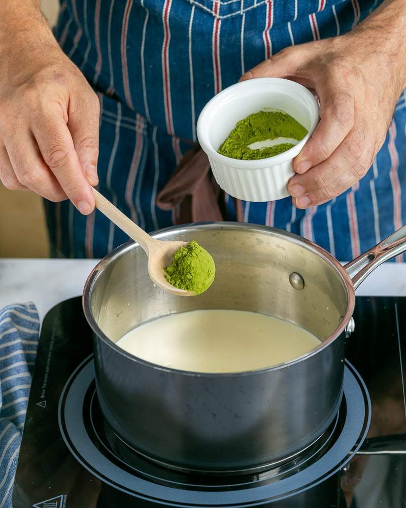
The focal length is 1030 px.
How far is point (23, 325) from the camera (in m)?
0.77
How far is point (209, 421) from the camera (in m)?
0.63
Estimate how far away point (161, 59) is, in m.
0.86
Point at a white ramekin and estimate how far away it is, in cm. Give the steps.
Position in the image: (237, 110)
Edge pixels: (234, 196), (274, 77)
Size in pixels = √((274 - 234)² + (196 - 77)²) = 126 px
Real size ≈ 8.8 cm
Distance = focal length · real size / size in pixels = 1030 · 8.8 / 126 = 71.9 cm
